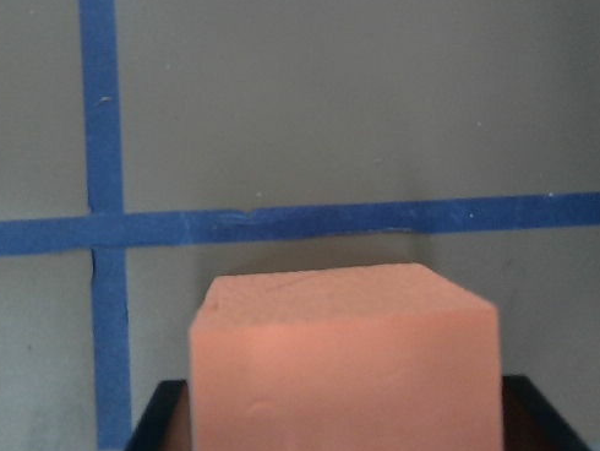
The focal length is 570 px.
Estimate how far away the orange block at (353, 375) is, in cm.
11.5
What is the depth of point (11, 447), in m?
0.165
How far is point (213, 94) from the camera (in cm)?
16.6
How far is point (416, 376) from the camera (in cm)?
11.2
